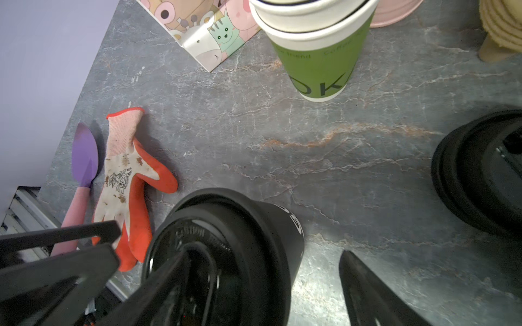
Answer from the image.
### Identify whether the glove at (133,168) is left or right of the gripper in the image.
left

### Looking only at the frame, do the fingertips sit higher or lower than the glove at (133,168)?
lower

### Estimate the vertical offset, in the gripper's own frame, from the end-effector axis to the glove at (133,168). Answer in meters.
down: 0.038 metres

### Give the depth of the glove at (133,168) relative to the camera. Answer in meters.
0.258 metres

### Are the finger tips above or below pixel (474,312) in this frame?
above

